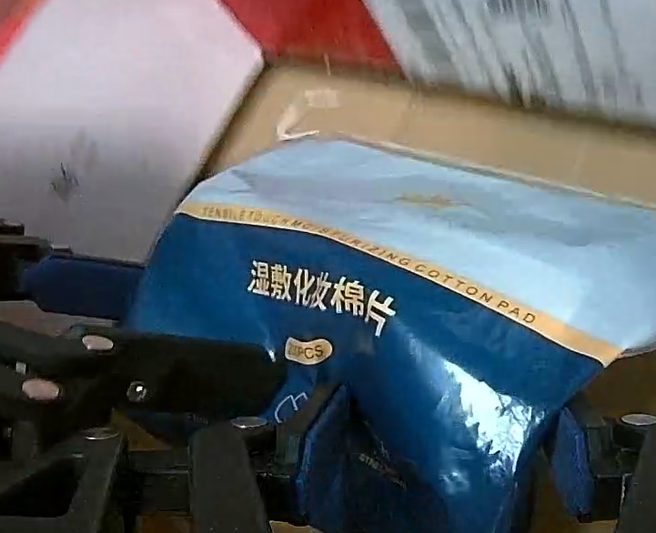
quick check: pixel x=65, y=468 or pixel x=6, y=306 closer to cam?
Pixel x=65, y=468.
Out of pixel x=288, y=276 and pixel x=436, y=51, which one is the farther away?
Pixel x=436, y=51.
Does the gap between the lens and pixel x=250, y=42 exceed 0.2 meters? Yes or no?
Yes.
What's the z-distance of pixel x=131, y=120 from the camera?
0.289 meters.
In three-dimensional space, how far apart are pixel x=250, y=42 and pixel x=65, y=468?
0.277 meters.
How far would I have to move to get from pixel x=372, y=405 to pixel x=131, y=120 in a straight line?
0.202 meters.
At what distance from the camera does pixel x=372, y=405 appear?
0.137 meters.
